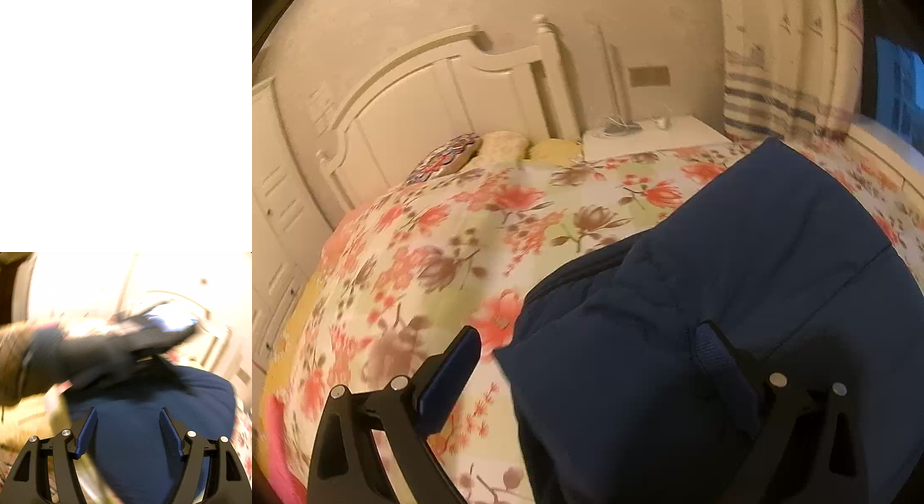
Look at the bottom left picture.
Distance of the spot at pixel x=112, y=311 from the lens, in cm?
212.5 centimetres
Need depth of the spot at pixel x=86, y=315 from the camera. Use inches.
74.7 inches
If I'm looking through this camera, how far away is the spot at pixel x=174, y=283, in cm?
112.3 centimetres
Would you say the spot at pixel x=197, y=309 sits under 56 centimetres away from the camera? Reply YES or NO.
NO
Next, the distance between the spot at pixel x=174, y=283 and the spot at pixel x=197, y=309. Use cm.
55.1 centimetres
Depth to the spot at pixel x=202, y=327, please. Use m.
0.990 metres
